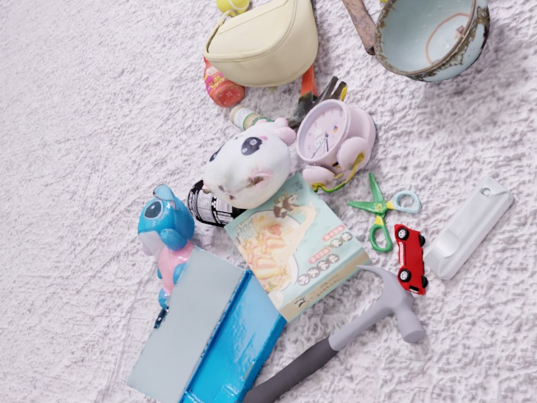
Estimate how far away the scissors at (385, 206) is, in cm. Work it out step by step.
Opposite edges: (413, 192), (372, 249)
Actual size across the line of sight ≈ 9.5 cm
Apparent size = √((413 − 372)² + (249 − 192)²) = 70 px
Focal length ≈ 750 px
Depth = focal length × actual size / apparent size = 750 × 9.5 / 70 = 101.8 cm
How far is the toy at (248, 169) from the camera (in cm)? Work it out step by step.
Opposite edges: (212, 194), (286, 120)
Actual size across the line of sight ≈ 15.7 cm
Apparent size = √((286 − 212)² + (194 − 120)²) = 105 px
Depth = focal length × actual size / apparent size = 750 × 15.7 / 105 = 112.1 cm
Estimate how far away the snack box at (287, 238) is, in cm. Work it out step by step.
Opposite edges: (264, 202), (330, 292)
Actual size across the line of sight ≈ 15.9 cm
Apparent size = √((330 − 264)² + (292 − 202)²) = 112 px
Depth = focal length × actual size / apparent size = 750 × 15.9 / 112 = 106.5 cm
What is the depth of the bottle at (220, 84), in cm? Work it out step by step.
Opposite edges: (203, 60), (245, 91)
Actual size across the line of sight ≈ 9.7 cm
Apparent size = √((245 − 203)² + (91 − 60)²) = 52 px
Depth = focal length × actual size / apparent size = 750 × 9.7 / 52 = 139.9 cm
